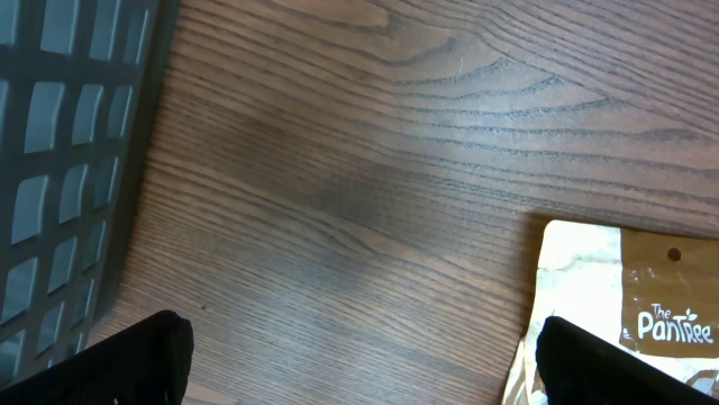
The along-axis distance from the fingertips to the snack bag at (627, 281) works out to 11 centimetres.
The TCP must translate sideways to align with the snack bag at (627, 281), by 16 centimetres right.
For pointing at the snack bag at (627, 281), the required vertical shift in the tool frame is down.
